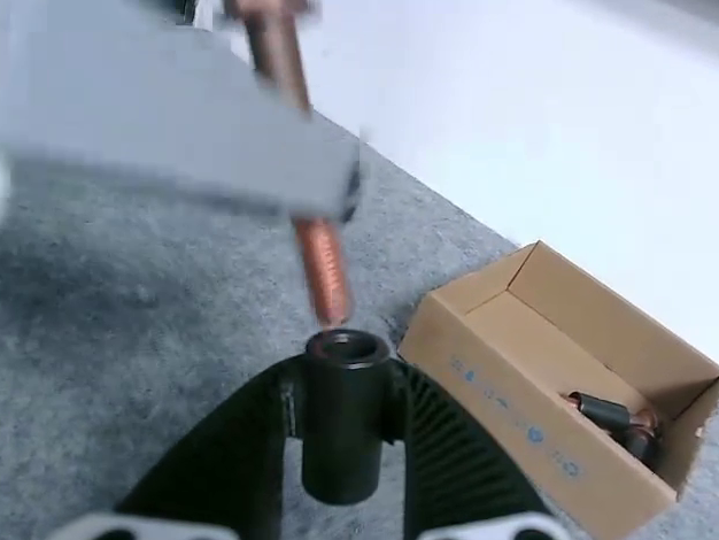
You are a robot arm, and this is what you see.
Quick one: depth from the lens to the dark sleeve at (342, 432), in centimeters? 11.8 cm
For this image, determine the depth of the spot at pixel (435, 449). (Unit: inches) 3.8 in
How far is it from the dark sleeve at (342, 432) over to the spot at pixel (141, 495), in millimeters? 50 mm
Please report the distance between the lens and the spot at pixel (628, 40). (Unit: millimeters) 392 mm
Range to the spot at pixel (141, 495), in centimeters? 7.7 cm
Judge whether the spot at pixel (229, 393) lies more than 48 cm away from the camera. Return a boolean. False
